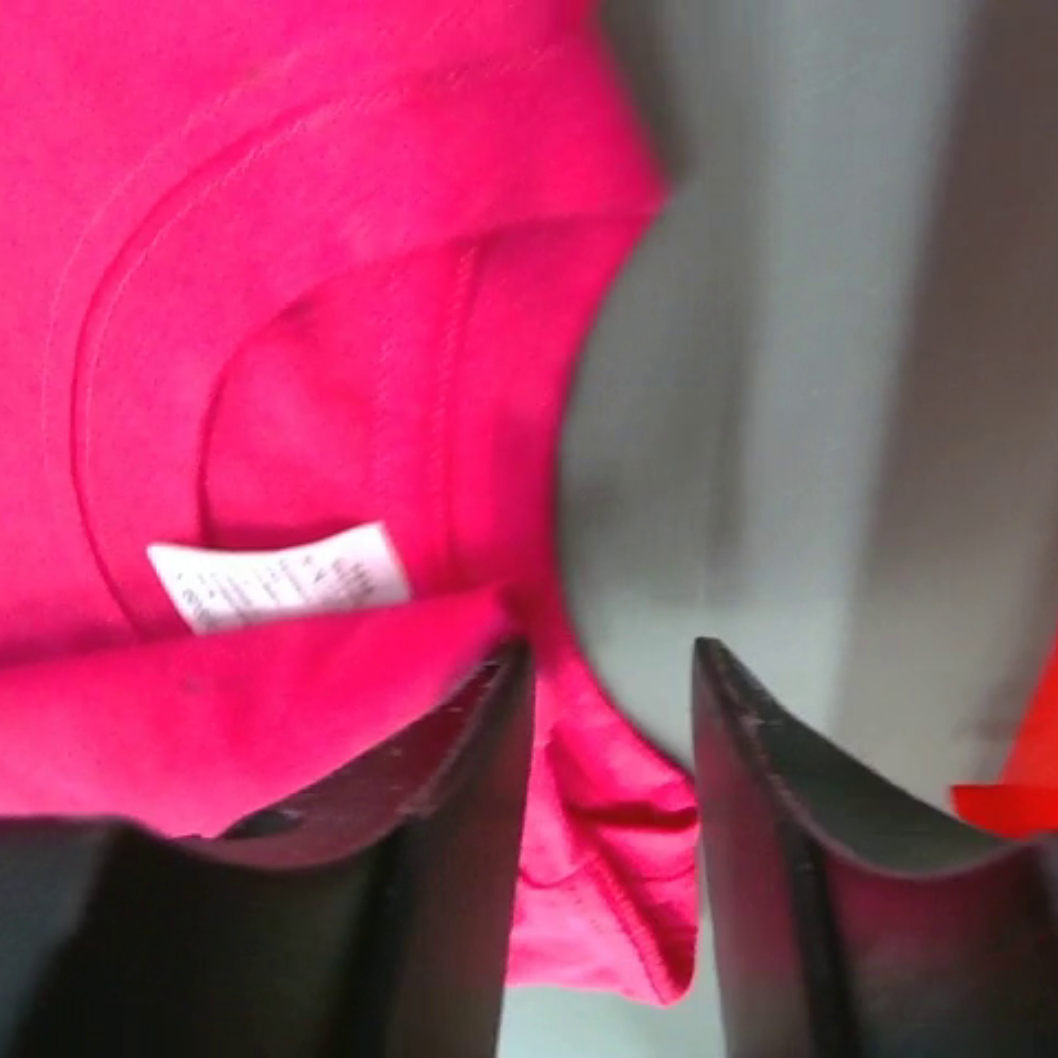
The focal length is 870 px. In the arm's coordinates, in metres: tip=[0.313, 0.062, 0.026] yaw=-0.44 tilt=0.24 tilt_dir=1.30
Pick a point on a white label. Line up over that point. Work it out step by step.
White label: pixel (351, 571)
Where the gripper would land: (614, 605)
Gap right in the picture: about -0.046 m
Gap up in the picture: about 0.009 m
Picture right, in the arm's axes = (cos(yaw), sin(yaw)) = (cos(-0.44), sin(-0.44)) = (0.905, -0.426)
Picture up, in the arm's axes = (-sin(yaw), cos(yaw)) = (0.426, 0.905)
Move = gap right * picture right + gap up * picture up = -0.046 * (0.905, -0.426) + 0.009 * (0.426, 0.905) = (-0.038, 0.028) m
Goal = tip + move = (0.313, 0.062) + (-0.038, 0.028) = (0.275, 0.090) m
Distance to move = sqrt((-0.038)^2 + 0.028^2) = 0.047 m
Already lined up (within 0.02 m)? 0.047 >= 0.02, so no
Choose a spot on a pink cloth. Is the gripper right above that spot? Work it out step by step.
Pink cloth: pixel (272, 263)
Where the gripper would land: (614, 605)
Gap right in the picture: about -0.046 m
Gap up in the picture: about 0.066 m
Picture right, in the arm's axes = (cos(yaw), sin(yaw)) = (cos(-0.44), sin(-0.44)) = (0.905, -0.426)
Picture up, in the arm's axes = (-sin(yaw), cos(yaw)) = (0.426, 0.905)
Move = gap right * picture right + gap up * picture up = -0.046 * (0.905, -0.426) + 0.066 * (0.426, 0.905) = (-0.014, 0.079) m
Goal = tip + move = (0.313, 0.062) + (-0.014, 0.079) = (0.299, 0.141) m
Distance to move = sqrt((-0.014)^2 + 0.079^2) = 0.080 m
Lined up (within 0.02 m)? 0.080 >= 0.02, so no
